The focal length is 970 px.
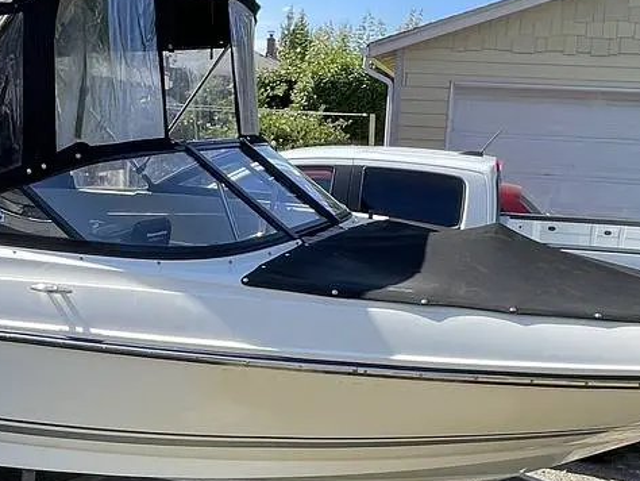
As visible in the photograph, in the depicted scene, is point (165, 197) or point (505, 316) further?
point (165, 197)

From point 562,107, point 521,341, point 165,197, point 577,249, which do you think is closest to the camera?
point 521,341

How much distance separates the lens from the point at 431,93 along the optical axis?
39.2 feet

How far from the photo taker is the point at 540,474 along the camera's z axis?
5869 mm

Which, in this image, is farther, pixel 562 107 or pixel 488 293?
pixel 562 107

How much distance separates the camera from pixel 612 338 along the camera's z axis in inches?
123

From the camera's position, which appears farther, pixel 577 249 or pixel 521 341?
pixel 577 249

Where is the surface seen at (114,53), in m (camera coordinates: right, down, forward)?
(-0.78, -0.71, 3.64)

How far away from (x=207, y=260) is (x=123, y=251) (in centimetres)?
30

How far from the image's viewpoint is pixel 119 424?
10.8 ft

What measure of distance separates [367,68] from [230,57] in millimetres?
8655

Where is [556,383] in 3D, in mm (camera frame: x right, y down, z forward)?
(724, 442, 3069)

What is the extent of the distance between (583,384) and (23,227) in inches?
78.4

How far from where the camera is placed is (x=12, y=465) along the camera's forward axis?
3.49 metres

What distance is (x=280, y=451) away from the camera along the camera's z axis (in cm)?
331

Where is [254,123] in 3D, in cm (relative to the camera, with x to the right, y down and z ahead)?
(-33, -57, 479)

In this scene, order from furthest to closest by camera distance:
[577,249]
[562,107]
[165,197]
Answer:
[562,107]
[577,249]
[165,197]

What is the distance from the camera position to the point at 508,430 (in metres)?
3.24

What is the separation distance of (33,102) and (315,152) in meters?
4.17

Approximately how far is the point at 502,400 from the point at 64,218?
5.41 feet

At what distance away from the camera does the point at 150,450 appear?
11.0ft

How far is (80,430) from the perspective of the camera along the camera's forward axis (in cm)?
335

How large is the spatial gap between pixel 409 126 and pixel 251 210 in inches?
331
